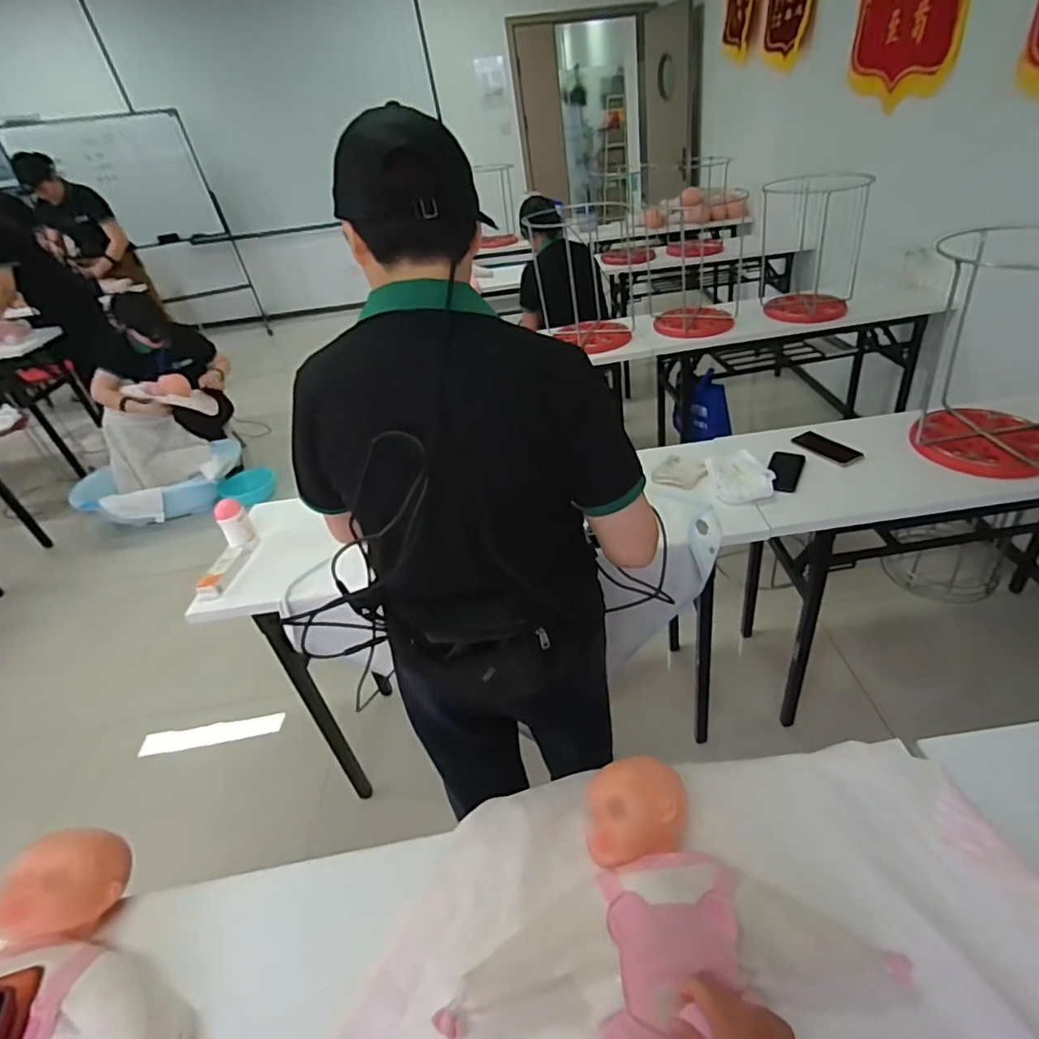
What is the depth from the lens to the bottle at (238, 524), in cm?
130.9
